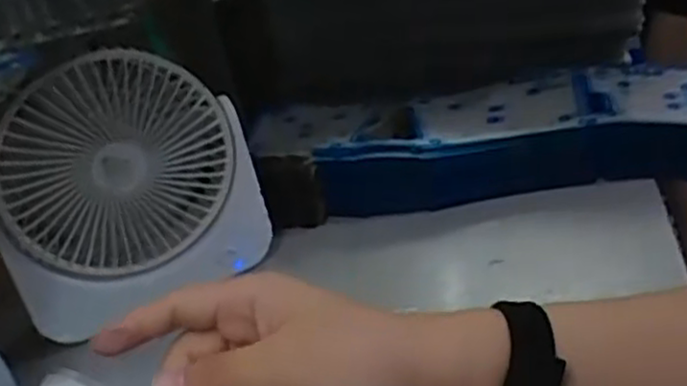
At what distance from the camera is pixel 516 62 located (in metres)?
0.799

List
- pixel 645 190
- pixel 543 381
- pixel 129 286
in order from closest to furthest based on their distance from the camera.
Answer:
pixel 543 381, pixel 129 286, pixel 645 190

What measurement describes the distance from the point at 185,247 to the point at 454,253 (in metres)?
0.214

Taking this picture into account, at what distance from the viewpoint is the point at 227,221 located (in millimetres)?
604

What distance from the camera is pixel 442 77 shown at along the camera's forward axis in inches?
31.82

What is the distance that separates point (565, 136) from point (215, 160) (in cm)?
29.4

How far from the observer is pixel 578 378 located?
34.1 cm

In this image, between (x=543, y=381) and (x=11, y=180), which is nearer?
(x=543, y=381)

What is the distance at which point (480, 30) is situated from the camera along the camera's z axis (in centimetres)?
74.4

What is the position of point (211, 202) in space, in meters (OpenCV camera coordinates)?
(-0.103, 0.007, 0.594)

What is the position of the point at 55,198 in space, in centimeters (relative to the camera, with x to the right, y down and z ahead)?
(-20.9, 0.4, 55.9)

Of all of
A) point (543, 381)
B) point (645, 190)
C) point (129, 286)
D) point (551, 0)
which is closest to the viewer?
point (543, 381)

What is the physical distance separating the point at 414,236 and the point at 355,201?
66 mm

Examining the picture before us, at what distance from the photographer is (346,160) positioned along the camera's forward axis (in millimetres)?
667

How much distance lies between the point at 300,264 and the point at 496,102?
244 mm

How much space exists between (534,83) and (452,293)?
0.249 m

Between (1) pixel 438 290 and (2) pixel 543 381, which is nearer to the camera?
(2) pixel 543 381

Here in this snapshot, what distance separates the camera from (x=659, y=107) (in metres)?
0.664

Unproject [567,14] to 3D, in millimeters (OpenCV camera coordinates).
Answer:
(219, -174, 732)

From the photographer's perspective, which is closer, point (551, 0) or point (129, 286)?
point (129, 286)

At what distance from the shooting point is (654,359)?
33.9 cm

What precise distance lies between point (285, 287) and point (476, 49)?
49.1cm

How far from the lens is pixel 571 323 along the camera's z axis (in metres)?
0.358
